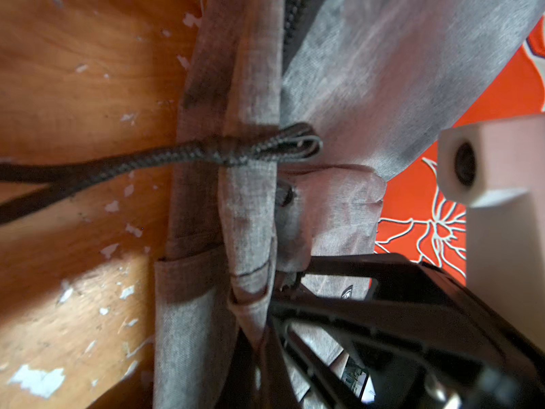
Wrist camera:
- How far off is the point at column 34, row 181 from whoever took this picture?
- Somewhere near 6.2 cm.
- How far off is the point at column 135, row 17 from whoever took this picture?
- Somewhere near 7.2 cm.
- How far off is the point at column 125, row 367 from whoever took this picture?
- Somewhere near 10.8 cm.
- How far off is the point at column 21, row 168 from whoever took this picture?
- Somewhere near 5.9 cm.
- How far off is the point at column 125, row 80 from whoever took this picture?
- Somewhere near 7.5 cm.
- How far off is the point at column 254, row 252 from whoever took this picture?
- Somewhere near 8.6 cm.
